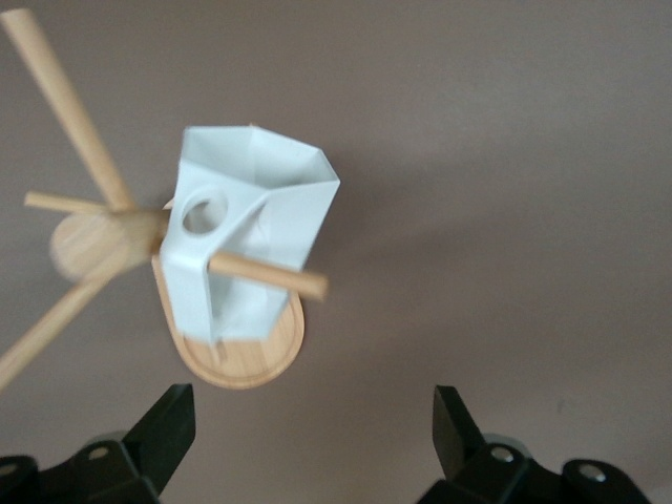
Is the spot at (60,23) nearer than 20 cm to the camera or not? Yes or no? no
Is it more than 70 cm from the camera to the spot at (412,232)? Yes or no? no
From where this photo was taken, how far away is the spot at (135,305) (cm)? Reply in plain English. The spot at (135,305) appears at a camera distance of 42.2 cm.
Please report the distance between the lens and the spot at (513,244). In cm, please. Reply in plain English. Looking through the camera, the spot at (513,244) is about 48.6 cm away.
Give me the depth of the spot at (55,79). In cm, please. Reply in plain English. From the lens, the spot at (55,79) is about 15.2 cm away.
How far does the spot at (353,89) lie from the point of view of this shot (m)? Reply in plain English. The camera sees the spot at (353,89) at a depth of 0.430 m.
